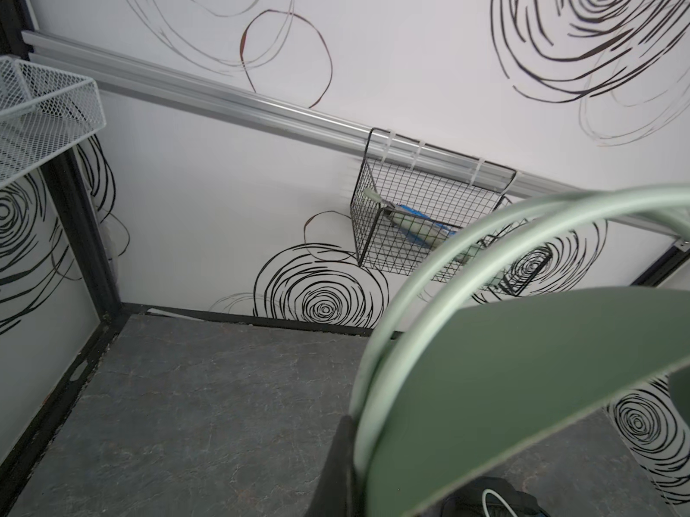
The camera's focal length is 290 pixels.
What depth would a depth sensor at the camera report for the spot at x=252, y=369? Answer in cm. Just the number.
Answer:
56.6
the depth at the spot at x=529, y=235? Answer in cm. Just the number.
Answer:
6.7
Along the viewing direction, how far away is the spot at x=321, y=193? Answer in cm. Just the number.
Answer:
53.3
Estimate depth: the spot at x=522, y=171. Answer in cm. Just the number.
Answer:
49.9
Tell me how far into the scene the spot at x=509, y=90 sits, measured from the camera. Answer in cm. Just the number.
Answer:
42.8
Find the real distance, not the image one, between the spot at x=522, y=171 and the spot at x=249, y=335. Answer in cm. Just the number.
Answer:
60.8
